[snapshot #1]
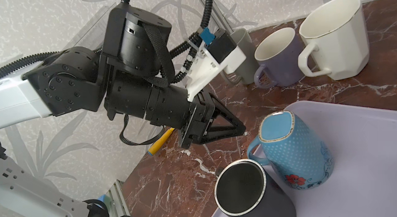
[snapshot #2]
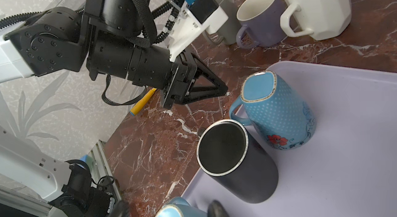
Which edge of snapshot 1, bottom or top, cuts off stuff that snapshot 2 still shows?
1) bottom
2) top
1
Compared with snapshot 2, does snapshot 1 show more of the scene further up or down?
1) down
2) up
2
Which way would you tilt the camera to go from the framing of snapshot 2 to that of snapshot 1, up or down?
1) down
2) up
2
